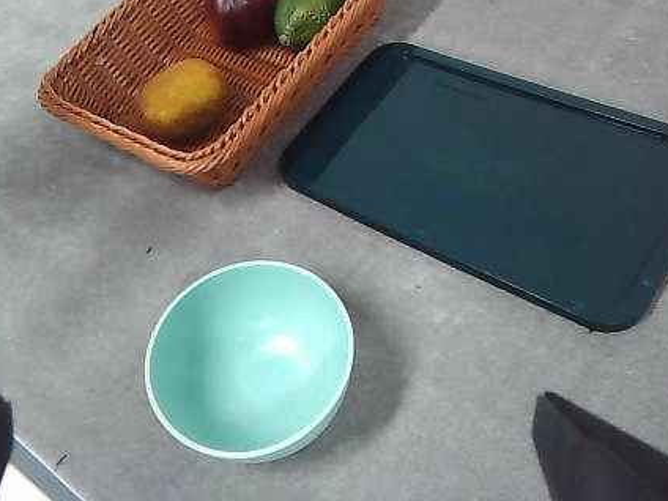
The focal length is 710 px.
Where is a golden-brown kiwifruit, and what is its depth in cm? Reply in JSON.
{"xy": [183, 100], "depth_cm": 53.1}
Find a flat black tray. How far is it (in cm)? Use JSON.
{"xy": [504, 178], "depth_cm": 48.4}
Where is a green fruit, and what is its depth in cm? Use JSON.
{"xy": [315, 3], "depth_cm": 54.8}
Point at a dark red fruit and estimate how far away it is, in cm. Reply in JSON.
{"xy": [240, 3], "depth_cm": 56.1}
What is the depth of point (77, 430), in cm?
44.8
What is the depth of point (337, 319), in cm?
40.3
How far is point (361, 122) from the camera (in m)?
0.542
